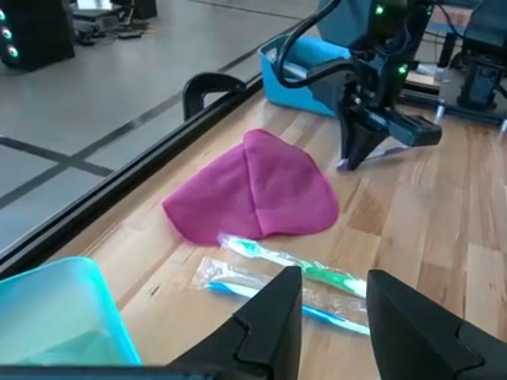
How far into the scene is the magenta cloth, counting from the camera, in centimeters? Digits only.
45.5
